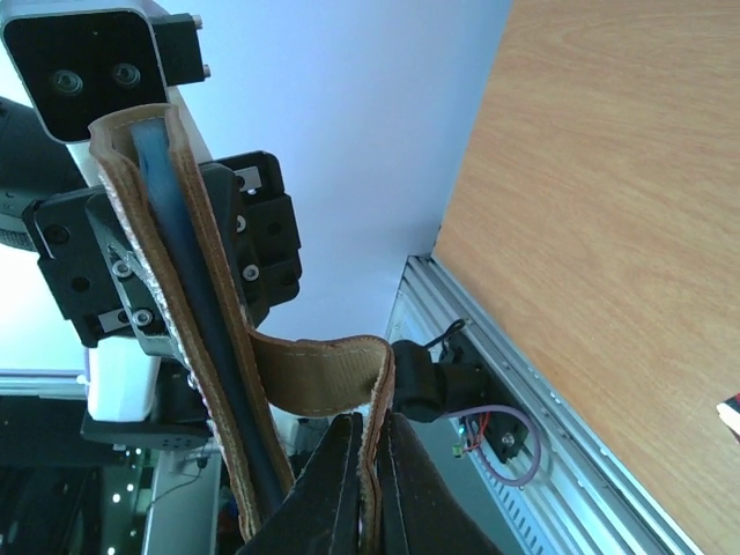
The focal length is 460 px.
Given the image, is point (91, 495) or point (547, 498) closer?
point (547, 498)

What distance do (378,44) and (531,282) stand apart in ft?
1.319

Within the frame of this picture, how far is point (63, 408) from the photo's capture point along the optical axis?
821 mm

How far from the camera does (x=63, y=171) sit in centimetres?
22.6

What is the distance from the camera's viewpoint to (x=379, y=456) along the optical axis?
78 millimetres

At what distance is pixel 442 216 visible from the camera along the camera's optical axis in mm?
818

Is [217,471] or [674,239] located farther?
[217,471]

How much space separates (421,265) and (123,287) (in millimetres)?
672

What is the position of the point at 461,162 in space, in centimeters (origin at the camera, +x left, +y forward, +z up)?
(-16.2, 77.4, 19.0)

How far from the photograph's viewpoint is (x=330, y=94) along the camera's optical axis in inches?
26.26

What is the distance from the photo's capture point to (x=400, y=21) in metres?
0.644

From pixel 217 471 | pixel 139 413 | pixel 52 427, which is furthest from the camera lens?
pixel 217 471

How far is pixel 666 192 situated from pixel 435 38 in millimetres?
429

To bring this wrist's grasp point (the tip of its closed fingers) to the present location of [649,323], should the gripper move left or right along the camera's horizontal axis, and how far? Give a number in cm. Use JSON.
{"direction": "right", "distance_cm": 23.9}

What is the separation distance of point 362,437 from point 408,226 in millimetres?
746

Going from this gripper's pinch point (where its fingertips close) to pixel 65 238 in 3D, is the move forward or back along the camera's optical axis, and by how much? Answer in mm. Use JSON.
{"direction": "forward", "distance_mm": 75}

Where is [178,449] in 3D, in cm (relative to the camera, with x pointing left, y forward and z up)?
(20.7, 49.8, -19.3)

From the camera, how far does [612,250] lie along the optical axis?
424mm

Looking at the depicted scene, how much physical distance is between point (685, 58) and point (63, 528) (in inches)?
178.09

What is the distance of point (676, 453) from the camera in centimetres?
34.9

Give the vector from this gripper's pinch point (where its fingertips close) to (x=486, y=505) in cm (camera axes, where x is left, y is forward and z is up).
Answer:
(-14.8, 46.7, -25.5)

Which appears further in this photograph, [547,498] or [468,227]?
[468,227]

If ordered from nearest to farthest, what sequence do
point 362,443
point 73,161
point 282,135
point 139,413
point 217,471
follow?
point 362,443, point 73,161, point 139,413, point 282,135, point 217,471

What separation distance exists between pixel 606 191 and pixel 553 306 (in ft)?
0.431

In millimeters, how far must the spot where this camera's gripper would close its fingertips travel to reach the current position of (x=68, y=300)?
151

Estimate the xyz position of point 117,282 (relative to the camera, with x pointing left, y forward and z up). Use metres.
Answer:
(0.095, 0.172, -0.003)

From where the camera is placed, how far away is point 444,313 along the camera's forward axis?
2.315 ft
